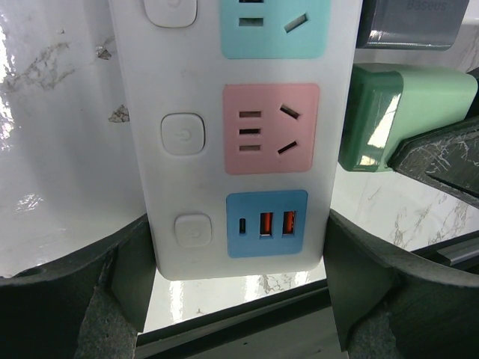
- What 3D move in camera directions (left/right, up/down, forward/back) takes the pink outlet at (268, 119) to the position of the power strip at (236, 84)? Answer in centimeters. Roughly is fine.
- 1 centimetre to the left, 1 centimetre up, 1 centimetre back
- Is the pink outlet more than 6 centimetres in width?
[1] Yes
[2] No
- 2
